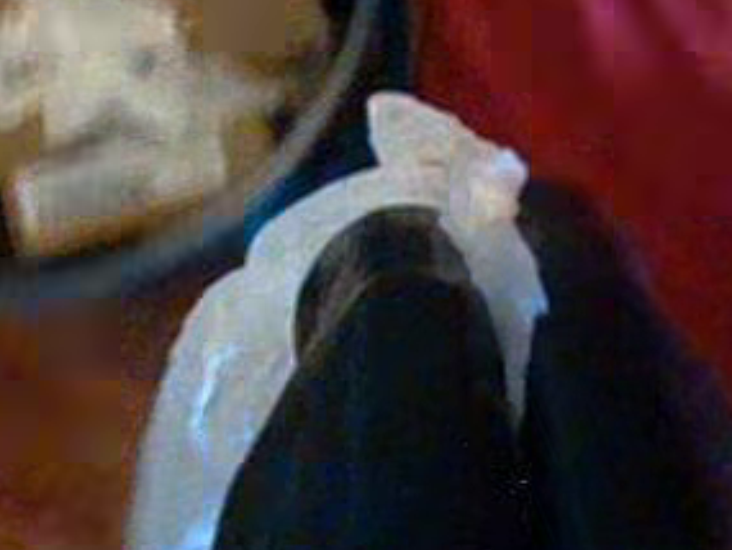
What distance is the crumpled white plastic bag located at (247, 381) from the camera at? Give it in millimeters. 98 millimeters.
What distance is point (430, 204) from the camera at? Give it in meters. 0.090 meters.
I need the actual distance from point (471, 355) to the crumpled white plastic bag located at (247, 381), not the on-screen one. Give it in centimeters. 3.5 centimeters.
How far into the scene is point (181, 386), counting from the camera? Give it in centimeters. 10.5 centimeters.
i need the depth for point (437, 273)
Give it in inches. 3.0 inches.
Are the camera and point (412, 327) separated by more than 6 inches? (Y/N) N.
